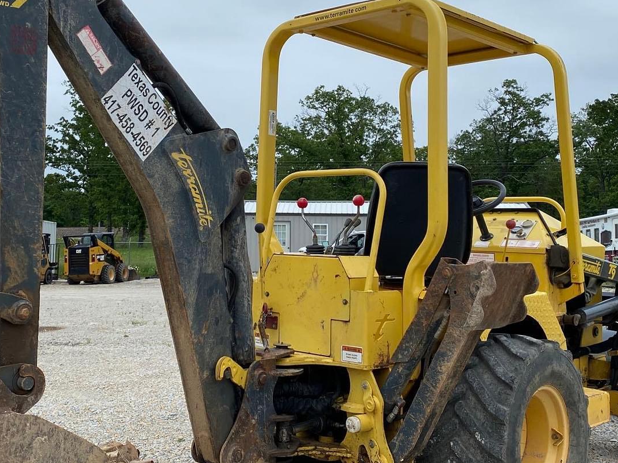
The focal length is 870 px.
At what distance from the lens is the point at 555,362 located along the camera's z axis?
4.72 meters

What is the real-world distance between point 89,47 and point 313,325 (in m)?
1.84

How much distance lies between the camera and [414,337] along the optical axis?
4.36 metres

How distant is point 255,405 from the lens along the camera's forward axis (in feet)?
13.5

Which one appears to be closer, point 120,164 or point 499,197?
point 120,164

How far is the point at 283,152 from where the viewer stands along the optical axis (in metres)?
52.7

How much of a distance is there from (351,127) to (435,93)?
50.2 meters

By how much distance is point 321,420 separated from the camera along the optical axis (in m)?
4.45

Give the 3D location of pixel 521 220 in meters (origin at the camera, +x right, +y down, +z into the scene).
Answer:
(1.49, -0.09, 6.19)

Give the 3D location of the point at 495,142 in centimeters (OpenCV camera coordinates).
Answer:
(1131, -542, 5282)

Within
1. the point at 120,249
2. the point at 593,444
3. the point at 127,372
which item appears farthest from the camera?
the point at 120,249

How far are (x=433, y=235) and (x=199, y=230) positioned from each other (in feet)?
3.92

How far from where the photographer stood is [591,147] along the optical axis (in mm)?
64481

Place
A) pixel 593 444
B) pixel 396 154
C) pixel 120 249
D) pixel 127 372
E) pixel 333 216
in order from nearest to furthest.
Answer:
1. pixel 593 444
2. pixel 127 372
3. pixel 333 216
4. pixel 120 249
5. pixel 396 154

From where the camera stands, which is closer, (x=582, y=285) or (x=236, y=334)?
(x=236, y=334)

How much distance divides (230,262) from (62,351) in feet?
27.4

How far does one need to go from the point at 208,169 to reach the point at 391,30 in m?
1.82

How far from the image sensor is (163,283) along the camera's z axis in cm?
383

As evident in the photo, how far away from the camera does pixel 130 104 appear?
141 inches

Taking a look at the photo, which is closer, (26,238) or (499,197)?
(26,238)

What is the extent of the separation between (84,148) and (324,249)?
4328cm

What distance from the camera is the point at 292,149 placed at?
5260 centimetres

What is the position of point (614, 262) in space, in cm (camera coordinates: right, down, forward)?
(238, 24, 692)
